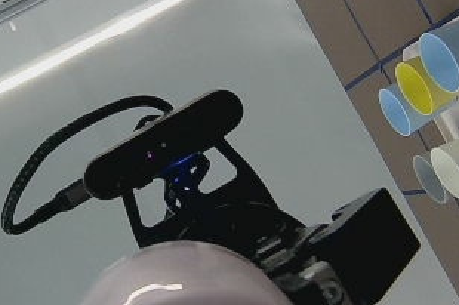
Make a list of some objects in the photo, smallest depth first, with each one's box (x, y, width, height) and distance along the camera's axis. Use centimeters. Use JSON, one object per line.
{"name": "yellow cup", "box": [395, 56, 61, 59], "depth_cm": 88.8}
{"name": "blue cup", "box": [378, 83, 62, 53], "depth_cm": 97.8}

